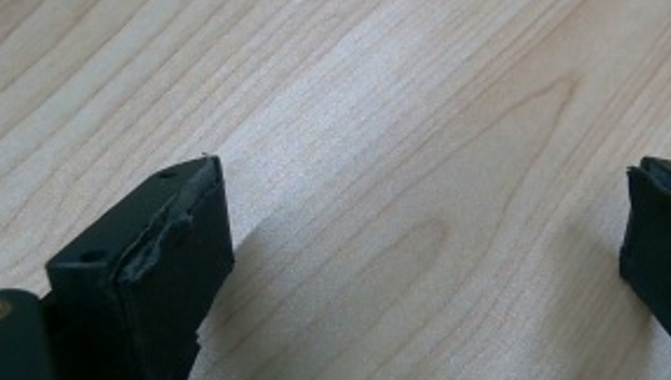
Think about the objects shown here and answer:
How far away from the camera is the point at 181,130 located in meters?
0.118

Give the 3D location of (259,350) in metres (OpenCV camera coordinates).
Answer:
(-0.014, 0.030, 0.095)

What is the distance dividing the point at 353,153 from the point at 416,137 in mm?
14

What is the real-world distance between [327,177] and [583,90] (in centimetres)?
6.2

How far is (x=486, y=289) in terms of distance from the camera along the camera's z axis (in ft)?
0.312

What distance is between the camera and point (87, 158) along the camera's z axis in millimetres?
117

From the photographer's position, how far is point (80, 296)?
0.212ft

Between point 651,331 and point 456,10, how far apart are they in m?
0.086

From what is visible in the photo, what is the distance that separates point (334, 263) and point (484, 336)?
32mm

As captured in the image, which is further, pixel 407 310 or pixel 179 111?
pixel 179 111

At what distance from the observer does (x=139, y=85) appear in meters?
0.124

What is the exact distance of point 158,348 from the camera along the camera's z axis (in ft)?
0.233

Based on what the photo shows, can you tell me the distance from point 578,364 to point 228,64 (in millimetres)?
100

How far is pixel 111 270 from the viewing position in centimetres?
6.4

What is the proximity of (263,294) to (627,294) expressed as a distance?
0.070 metres

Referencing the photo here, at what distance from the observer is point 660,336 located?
0.288 ft

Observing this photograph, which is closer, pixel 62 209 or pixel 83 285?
pixel 83 285

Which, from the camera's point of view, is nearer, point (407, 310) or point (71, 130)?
point (407, 310)

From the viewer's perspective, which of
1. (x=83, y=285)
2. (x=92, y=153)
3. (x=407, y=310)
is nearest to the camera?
(x=83, y=285)

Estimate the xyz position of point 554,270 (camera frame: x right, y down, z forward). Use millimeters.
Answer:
(43, 16, 95)

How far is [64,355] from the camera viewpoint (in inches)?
2.58

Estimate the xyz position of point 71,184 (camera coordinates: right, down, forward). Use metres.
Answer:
(-0.055, -0.001, 0.114)

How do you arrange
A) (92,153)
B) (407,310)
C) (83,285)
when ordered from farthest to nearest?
(92,153), (407,310), (83,285)
